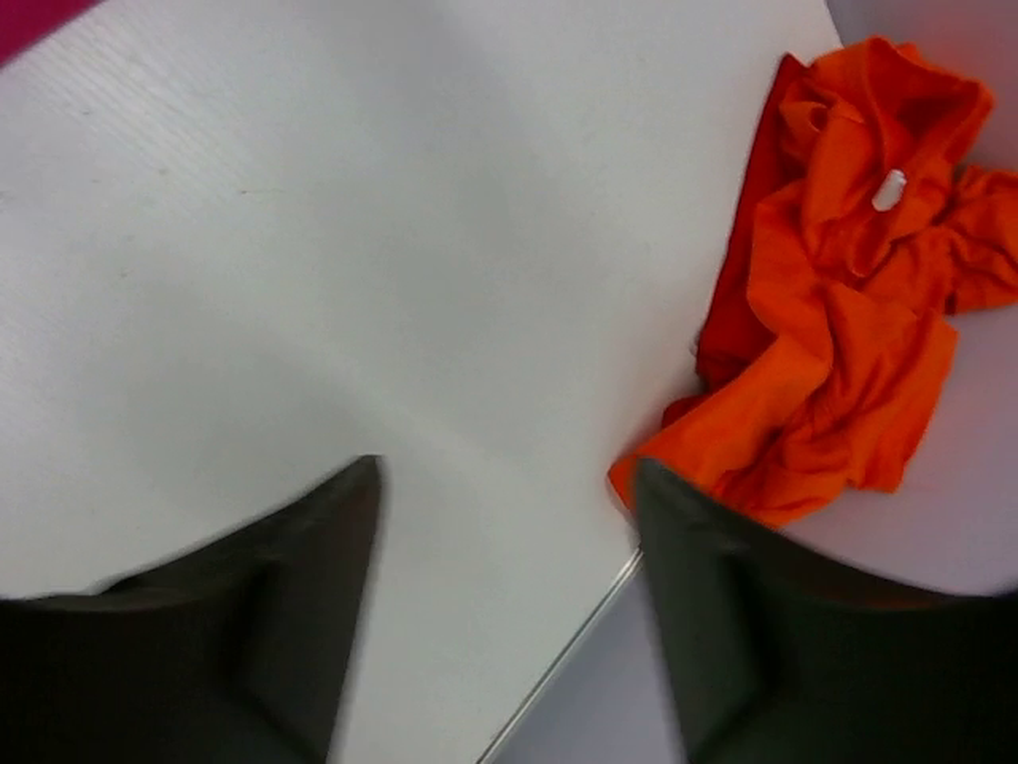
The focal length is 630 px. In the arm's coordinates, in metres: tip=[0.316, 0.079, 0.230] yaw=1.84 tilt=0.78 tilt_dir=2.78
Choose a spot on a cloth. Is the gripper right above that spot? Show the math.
Cloth: pixel (824, 350)
Where the gripper would land: (299, 330)
Offset right in the picture ≈ 0.347 m
Offset up in the picture ≈ -0.037 m
Picture right, in the arm's axes = (cos(yaw), sin(yaw)) = (cos(1.84), sin(1.84)) = (-0.266, 0.964)
Picture up, in the arm's axes = (-sin(yaw), cos(yaw)) = (-0.964, -0.266)
Move = offset right * picture right + offset up * picture up = 0.347 * (-0.266, 0.964) + (-0.037) * (-0.964, -0.266) = (-0.057, 0.344) m
Goal = tip + move = (0.316, 0.079) + (-0.057, 0.344) = (0.259, 0.423) m
Distance to move = sqrt((-0.057)^2 + 0.344^2) = 0.349 m
Lined up (within 0.02 m)? 0.349 >= 0.02, so no
